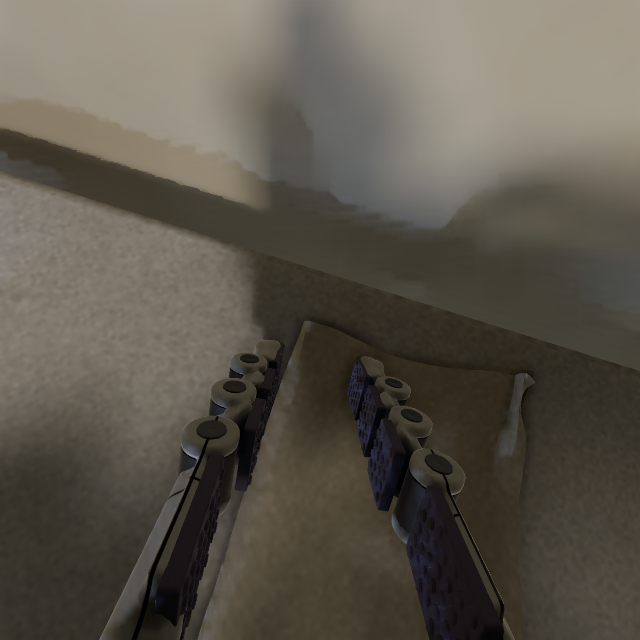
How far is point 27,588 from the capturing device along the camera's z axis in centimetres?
15.4

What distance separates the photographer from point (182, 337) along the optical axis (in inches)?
7.41

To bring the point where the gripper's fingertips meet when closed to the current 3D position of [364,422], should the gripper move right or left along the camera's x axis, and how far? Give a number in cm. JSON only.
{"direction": "right", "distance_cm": 1.9}

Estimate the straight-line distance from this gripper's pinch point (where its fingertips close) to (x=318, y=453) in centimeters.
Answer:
5.1

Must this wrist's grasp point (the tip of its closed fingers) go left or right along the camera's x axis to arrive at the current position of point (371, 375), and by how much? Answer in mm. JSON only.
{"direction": "right", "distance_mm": 24}

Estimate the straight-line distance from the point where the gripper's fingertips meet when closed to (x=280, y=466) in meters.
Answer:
0.05

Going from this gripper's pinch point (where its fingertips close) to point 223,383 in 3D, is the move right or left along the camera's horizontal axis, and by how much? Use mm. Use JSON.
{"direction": "left", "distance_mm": 31}

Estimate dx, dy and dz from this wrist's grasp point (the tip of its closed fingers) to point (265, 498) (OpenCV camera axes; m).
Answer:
(-0.026, 0.058, 0.015)

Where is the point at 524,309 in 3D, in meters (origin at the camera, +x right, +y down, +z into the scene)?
(0.201, -0.010, 0.321)

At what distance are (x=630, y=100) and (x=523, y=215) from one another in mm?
77

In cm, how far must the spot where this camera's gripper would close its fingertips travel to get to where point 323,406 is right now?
3.7

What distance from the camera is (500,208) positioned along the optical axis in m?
0.20

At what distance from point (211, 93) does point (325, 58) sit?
0.07 m

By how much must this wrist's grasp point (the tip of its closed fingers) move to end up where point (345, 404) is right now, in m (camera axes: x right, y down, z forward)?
(0.016, 0.018, 0.040)

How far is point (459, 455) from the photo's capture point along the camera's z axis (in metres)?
0.19

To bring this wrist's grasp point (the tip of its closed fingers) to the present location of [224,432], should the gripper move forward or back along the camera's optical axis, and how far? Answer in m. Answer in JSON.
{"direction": "back", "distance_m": 0.060}

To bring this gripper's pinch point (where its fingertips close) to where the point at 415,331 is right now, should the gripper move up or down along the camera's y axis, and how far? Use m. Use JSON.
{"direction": "up", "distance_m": 0.023}

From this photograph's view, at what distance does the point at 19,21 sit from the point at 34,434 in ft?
0.71

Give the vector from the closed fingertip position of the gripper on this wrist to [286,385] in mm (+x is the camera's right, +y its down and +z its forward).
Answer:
(-17, 5, 32)

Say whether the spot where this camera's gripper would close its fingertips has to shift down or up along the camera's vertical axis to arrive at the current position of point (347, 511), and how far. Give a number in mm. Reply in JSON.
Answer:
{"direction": "down", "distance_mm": 72}
